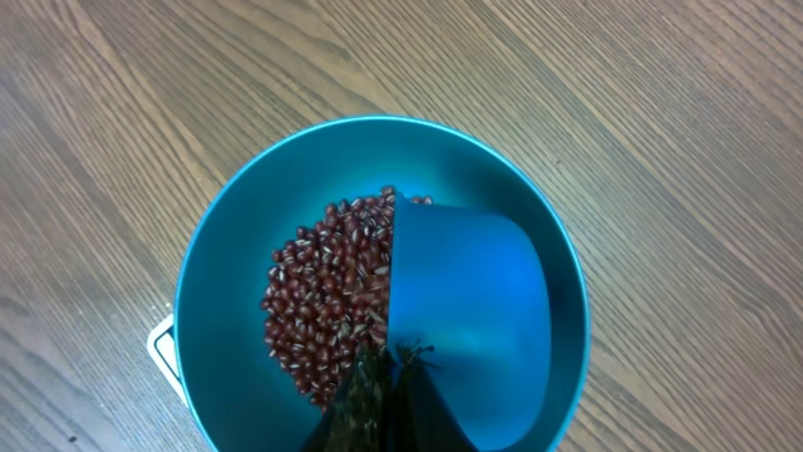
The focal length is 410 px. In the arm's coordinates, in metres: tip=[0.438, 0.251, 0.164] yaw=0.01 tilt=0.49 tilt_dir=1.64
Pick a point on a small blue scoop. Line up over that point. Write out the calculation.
Small blue scoop: pixel (469, 301)
Spot straight below the gripper: (408, 293)
Offset right in the image ≈ 0.019 m
Offset up in the image ≈ 0.015 m
Image right, in the arm's axes = (cos(yaw), sin(yaw)) = (cos(0.01), sin(0.01)) = (1.000, 0.010)
Image up, in the arm's axes = (-sin(yaw), cos(yaw)) = (-0.010, 1.000)
Move = offset right × image right + offset up × image up = 0.019 × (1.000, 0.010) + 0.015 × (-0.010, 1.000) = (0.019, 0.015) m
Goal = tip + move = (0.438, 0.251) + (0.019, 0.015) = (0.457, 0.266) m
Distance to move = √(0.019² + 0.015²) = 0.024 m
Lined up to begin with (within 0.02 m)? 0.024 ≥ 0.02, so no
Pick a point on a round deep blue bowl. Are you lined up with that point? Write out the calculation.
Round deep blue bowl: pixel (349, 156)
Spot straight below the gripper: (408, 293)
Offset right in the image ≈ -0.027 m
Offset up in the image ≈ 0.073 m
Image right, in the arm's axes = (cos(yaw), sin(yaw)) = (cos(0.01), sin(0.01)) = (1.000, 0.010)
Image up, in the arm's axes = (-sin(yaw), cos(yaw)) = (-0.010, 1.000)
Move = offset right × image right + offset up × image up = -0.027 × (1.000, 0.010) + 0.073 × (-0.010, 1.000) = (-0.028, 0.073) m
Goal = tip + move = (0.438, 0.251) + (-0.028, 0.073) = (0.410, 0.324) m
Distance to move = √((-0.028)² + 0.073²) = 0.078 m
Lined up (within 0.02 m)? 0.078 ≥ 0.02, so no
